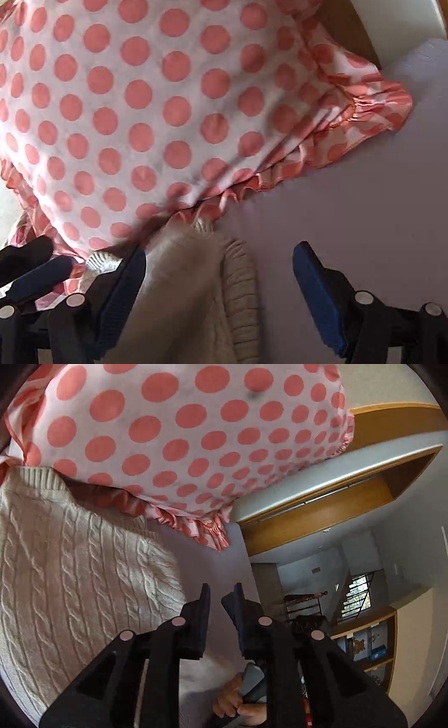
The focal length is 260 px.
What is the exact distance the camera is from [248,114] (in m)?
0.24

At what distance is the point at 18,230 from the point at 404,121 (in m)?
0.56

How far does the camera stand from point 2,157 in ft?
0.99

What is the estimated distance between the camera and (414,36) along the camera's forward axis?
284 millimetres

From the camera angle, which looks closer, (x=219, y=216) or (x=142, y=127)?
(x=142, y=127)

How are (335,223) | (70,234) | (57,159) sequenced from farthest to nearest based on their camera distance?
(70,234), (57,159), (335,223)

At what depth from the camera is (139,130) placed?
0.792ft

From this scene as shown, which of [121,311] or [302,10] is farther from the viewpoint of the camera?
[302,10]

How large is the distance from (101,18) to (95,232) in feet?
0.79

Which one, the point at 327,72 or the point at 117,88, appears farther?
the point at 327,72

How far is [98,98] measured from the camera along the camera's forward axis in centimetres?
22.5

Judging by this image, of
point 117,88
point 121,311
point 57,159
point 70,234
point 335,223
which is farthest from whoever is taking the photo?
point 70,234

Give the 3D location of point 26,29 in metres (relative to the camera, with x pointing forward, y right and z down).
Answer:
(0.184, -0.214, -0.167)

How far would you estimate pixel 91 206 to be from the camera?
27.1 cm

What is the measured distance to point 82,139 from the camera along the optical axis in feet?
0.79

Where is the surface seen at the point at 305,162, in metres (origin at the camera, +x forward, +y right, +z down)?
(0.252, 0.082, -0.020)

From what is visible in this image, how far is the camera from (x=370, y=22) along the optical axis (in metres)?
0.28

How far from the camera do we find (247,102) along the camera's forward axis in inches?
9.43

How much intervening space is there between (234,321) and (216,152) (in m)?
0.16

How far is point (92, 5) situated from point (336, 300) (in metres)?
0.28

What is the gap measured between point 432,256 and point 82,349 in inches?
6.88

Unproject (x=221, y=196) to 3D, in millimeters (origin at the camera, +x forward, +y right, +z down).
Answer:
(295, -3, 17)

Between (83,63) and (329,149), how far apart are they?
258 millimetres
